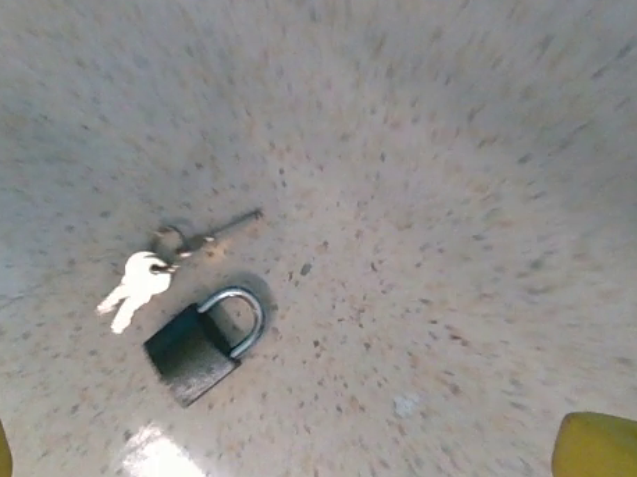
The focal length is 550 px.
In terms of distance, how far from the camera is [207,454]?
0.219 m

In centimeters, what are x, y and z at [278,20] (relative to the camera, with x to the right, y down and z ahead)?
(-1.7, -9.3, 23.0)

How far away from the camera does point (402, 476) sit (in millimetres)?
206

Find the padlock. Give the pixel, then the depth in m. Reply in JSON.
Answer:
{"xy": [198, 349], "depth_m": 0.211}

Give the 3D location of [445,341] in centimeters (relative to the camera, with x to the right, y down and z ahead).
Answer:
(4.7, 3.8, 20.8)

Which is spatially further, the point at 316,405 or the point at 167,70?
the point at 167,70

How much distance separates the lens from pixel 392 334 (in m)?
0.211

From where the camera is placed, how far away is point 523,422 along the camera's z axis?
0.658 ft

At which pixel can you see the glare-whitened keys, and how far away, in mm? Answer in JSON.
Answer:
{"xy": [138, 283], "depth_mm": 226}

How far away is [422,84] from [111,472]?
20.7cm

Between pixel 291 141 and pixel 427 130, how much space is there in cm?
5.4

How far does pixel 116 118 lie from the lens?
24.0 centimetres

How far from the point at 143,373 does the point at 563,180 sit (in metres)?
0.183

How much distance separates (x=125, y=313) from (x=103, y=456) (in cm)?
6.3

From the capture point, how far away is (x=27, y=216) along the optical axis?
0.801 ft

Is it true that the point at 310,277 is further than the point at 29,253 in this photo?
No

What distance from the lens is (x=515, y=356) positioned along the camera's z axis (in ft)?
0.666

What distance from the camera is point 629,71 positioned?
205 mm

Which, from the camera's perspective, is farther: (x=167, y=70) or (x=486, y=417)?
(x=167, y=70)
